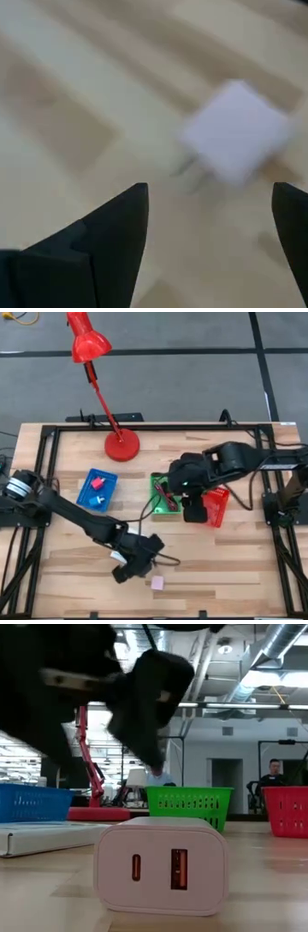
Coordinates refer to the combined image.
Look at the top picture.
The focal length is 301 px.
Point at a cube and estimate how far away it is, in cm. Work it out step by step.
Pixel: (238, 143)
Opposite edges: (206, 103), (263, 161)
Size in the image = √((263 - 206)² + (161 - 103)²) = 81 px
Real size ≈ 4.1 cm
Depth = focal length × real size / size in the image = 301 × 4.1 / 81 = 15.2 cm
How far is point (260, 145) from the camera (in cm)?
14.4
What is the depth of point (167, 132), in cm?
18.1
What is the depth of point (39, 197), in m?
0.181
